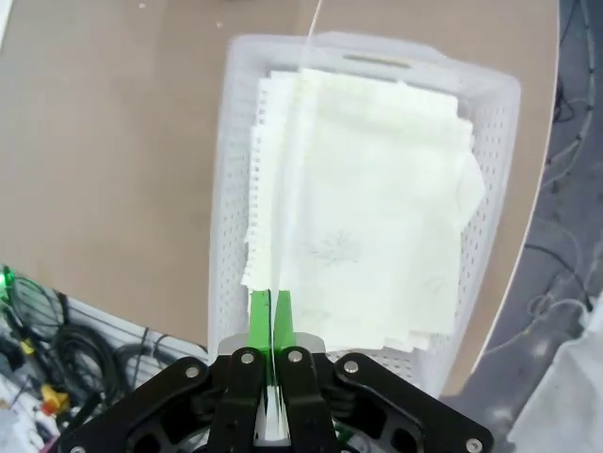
Q1. The spot at (566, 305) is further than the spot at (144, 354) by how much? Round it. Write numbers in words.
A1. Fifty-four centimetres.

Q2. Need depth of the spot at (120, 133) from the camera. Round it. Write numbers in words.
A2. Thirty-three centimetres.

Q3. In the actual world, the spot at (32, 259) is how far from the spot at (70, 394)? Round it. Write numbers in words.
A3. Fifty-one centimetres.

Q4. Is distance camera to the spot at (57, 299) smaller than 32 centimetres?
A4. No.

